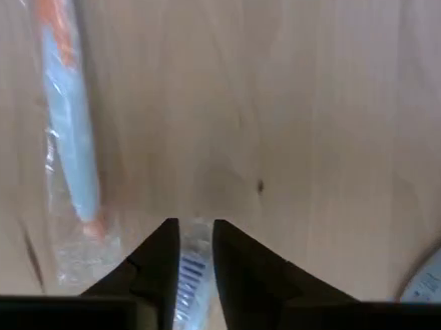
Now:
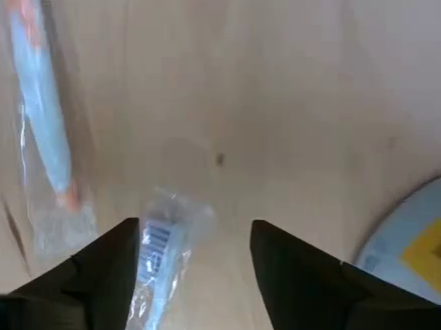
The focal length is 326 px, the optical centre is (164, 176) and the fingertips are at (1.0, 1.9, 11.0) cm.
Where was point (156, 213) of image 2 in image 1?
[190, 244]
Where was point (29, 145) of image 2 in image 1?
[56, 171]
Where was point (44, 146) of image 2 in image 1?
[72, 172]
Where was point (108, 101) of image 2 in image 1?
[141, 120]
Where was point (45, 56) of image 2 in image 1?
[79, 76]
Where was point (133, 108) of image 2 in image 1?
[169, 131]
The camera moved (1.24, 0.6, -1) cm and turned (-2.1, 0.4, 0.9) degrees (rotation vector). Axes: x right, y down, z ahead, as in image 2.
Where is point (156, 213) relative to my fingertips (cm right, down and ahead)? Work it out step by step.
In image 1: (190, 244)
Lens distortion: small
Corrected for the turn = (190, 244) rotated by (2.1, -0.4, -0.9) degrees = (189, 231)
Shift in x = 189 - 156 = 33 px
Pixels from centre = 189 - 164 = 25 px
Depth = (focal length * move right - pixels from centre * move ahead) / shift = (326 * 1.24 - 25 * (-1)) / 33 = (404.24 - (-25)) / 33 = 429.24 / 33 = 13.0 cm
Right of the camera = (x - centre x) * depth / focal length = (156 - 164) * 13.0 / 326 = -0.3 cm
Down from the camera = (y - centre y) * depth / focal length = (213 - 176) * 13.0 / 326 = 1.5 cm
From the fingertips = (right, down, depth) - fingertips = (-0.3, 1.5, 13.0) - (1.0, 1.9, 11.0) = (-1.3, -0.4, 2.0) cm
Between the fingers? no
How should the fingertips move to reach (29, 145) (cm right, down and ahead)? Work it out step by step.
In image 1: (56, 171)
Lens distortion: small
Corrected for the turn = (56, 171) rotated by (2.1, -0.4, -0.9) degrees = (53, 161)
Shift in x = 53 - 29 = 24 px
Pixels from centre = 53 - 164 = -111 px
Depth = (focal length * move right - pixels from centre * move ahead) / shift = (326 * 1.24 - (-111) * (-1)) / 24 = (404.24 - 111) / 24 = 293.24 / 24 = 12.2 cm
Right of the camera = (x - centre x) * depth / focal length = (29 - 164) * 12.2 / 326 = -5.1 cm
Down from the camera = (y - centre y) * depth / focal length = (145 - 176) * 12.2 / 326 = -1.2 cm
From the fingertips = (right, down, depth) - fingertips = (-5.1, -1.2, 12.2) - (1.0, 1.9, 11.0) = (-6.1, -3.1, 1.2) cm
Between the fingers? no
